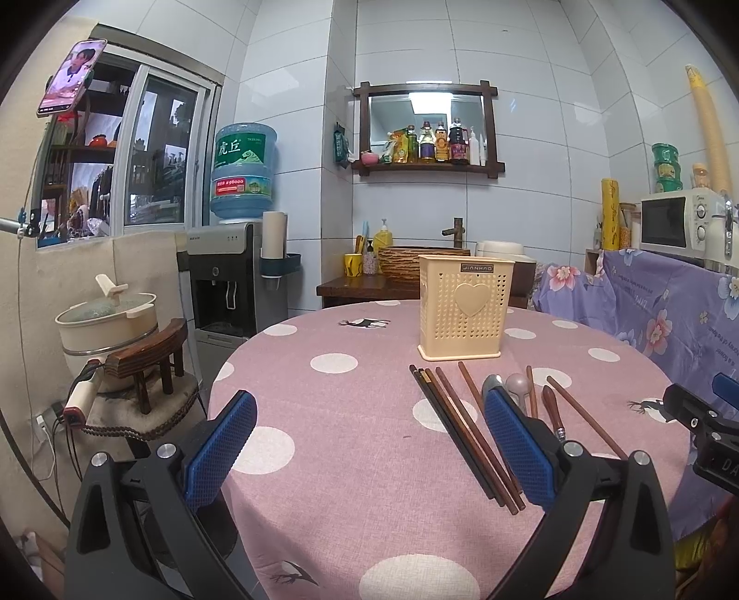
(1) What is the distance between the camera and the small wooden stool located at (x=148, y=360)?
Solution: 37.6 centimeters
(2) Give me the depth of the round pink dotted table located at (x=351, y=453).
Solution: 22.7 centimeters
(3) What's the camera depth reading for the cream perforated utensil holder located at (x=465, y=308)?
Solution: 39.8 centimeters
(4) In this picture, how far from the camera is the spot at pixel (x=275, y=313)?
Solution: 110.0 centimeters
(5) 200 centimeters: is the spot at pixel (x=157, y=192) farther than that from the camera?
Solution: no
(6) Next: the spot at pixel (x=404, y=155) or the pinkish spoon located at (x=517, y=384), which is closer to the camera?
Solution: the pinkish spoon located at (x=517, y=384)
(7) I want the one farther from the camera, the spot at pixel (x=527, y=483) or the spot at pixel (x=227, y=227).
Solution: the spot at pixel (x=227, y=227)
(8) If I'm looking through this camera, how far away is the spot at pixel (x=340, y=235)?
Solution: 129.5 centimeters
